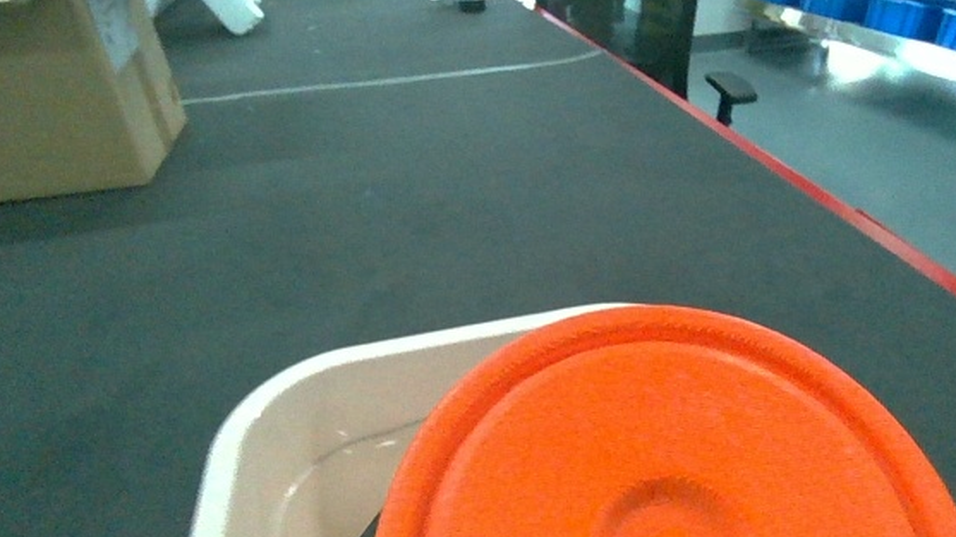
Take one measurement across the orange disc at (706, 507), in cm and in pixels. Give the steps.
True size ≈ 5.2 cm
Endpoints: (385, 507), (955, 507)
Size in the image = 955 − 385 = 570 px
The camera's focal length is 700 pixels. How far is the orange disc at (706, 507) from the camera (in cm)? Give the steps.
Depth = focal length × true size ÷ size in the image = 700 × 5.2 ÷ 570 = 6.4 cm
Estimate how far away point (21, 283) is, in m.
0.685
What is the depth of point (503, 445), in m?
0.065
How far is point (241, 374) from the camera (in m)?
0.563
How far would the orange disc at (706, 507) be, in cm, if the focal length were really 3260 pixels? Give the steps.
Depth = focal length × true size ÷ size in the image = 3260 × 5.2 ÷ 570 = 29.7 cm
